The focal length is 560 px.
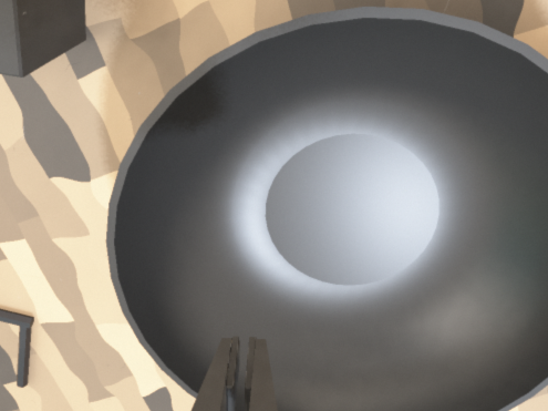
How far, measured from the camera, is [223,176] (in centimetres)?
23.5

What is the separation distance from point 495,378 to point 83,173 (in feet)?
0.657

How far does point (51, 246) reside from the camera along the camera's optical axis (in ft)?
0.878

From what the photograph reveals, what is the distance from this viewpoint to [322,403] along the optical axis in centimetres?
25.9

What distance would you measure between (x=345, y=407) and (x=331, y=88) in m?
0.145

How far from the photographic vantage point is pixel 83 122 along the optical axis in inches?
9.33

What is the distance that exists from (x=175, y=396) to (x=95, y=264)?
0.093m

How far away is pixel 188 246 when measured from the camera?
0.793 feet

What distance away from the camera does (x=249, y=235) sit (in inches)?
9.94

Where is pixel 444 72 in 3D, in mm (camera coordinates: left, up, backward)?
(-60, 47, -200)

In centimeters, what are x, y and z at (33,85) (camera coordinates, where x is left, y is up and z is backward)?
(9.9, 4.9, -23.1)

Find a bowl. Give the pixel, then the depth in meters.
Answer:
(373, 223), 0.247 meters

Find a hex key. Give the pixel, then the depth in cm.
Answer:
(23, 340), 29.0 cm

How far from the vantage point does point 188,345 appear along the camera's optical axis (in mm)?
244

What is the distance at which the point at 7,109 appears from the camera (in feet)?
0.775
